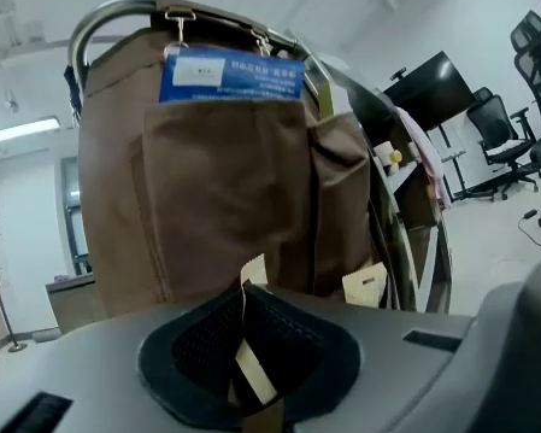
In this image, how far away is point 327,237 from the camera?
14.5cm

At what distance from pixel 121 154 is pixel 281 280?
147 mm

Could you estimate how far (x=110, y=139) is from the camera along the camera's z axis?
98mm

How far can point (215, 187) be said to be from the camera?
0.296ft

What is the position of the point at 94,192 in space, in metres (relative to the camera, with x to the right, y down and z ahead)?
(-0.124, -0.014, 0.093)

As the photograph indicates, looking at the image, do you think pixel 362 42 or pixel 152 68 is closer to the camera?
pixel 152 68

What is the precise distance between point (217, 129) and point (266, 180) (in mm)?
39

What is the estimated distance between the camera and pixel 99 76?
0.326 ft

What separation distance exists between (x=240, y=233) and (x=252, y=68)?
10.4 centimetres

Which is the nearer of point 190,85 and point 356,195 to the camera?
point 190,85

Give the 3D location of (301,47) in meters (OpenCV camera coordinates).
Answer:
(0.060, -0.266, 0.221)

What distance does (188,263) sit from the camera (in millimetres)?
89

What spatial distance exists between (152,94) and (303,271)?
18.8 centimetres

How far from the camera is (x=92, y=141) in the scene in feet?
0.311

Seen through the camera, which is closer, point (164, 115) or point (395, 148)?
point (164, 115)

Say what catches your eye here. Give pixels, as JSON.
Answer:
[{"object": "tan card", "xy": [254, 369]}]

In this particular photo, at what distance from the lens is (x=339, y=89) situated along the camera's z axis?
0.146 m

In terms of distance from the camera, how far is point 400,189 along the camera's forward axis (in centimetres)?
81.0
